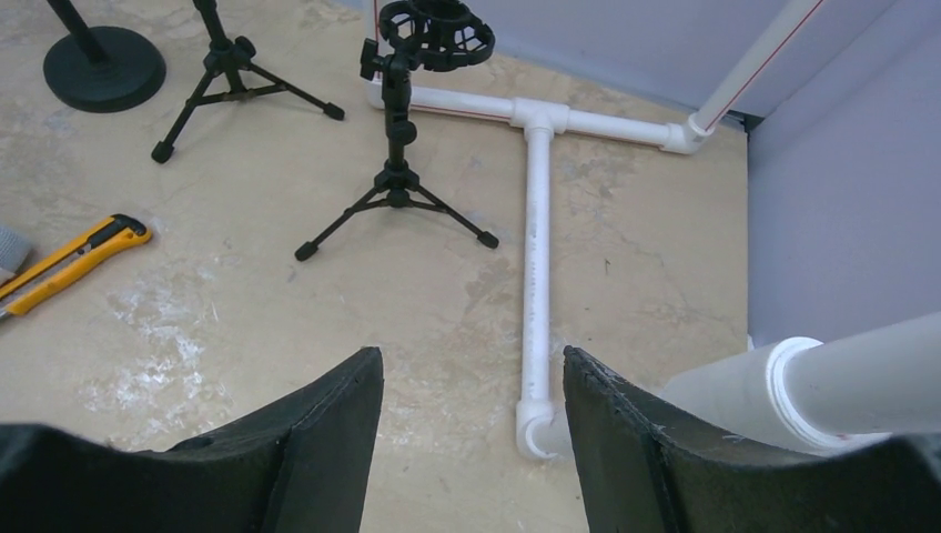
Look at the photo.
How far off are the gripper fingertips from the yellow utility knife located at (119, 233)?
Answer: 44.1 cm.
